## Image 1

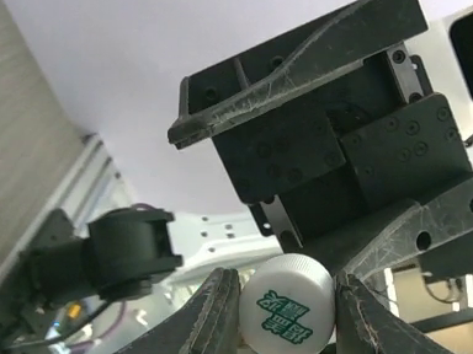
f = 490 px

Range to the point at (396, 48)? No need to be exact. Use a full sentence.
In this image, the depth of the point at (396, 48) is roughly 21 centimetres.
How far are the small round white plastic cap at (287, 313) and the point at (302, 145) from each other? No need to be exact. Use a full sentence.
The distance from the small round white plastic cap at (287, 313) to the point at (302, 145) is 10 centimetres.
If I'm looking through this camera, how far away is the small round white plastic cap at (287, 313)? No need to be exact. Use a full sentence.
The camera is separated from the small round white plastic cap at (287, 313) by 13 centimetres.
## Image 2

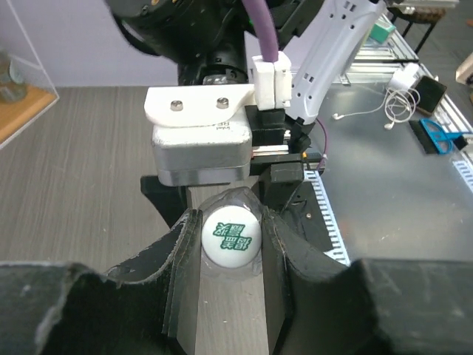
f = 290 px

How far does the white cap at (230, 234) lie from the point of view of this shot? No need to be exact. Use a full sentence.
The range from the camera to the white cap at (230, 234) is 13 centimetres.
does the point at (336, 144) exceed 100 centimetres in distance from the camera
no
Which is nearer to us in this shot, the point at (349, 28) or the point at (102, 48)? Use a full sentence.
Out of the point at (349, 28) and the point at (102, 48), closest to the camera is the point at (349, 28).
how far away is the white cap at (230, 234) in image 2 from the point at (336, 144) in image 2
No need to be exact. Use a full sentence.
The distance from the point at (336, 144) in image 2 to the white cap at (230, 234) in image 2 is 59 centimetres.
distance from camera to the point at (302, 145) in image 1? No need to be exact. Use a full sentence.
Measured from the camera, the point at (302, 145) in image 1 is 21 centimetres away.
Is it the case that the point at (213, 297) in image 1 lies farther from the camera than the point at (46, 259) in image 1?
no
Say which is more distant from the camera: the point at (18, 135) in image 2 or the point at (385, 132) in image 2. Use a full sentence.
Between the point at (18, 135) in image 2 and the point at (385, 132) in image 2, the greater distance from the camera belongs to the point at (385, 132) in image 2.
